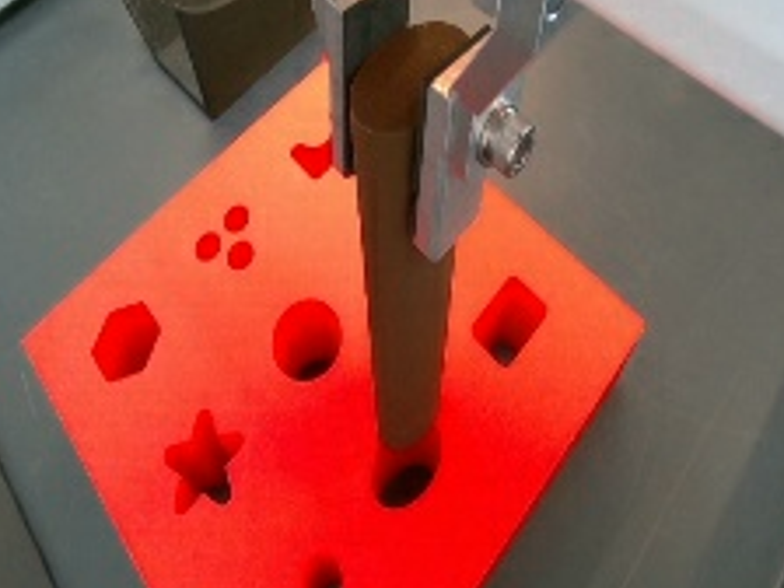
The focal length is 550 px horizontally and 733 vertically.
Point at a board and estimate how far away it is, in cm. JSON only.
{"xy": [141, 421], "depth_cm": 26.3}
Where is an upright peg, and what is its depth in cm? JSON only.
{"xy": [397, 281], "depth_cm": 15.8}
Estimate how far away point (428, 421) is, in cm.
23.9
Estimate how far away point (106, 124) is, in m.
0.424
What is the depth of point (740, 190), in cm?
35.2
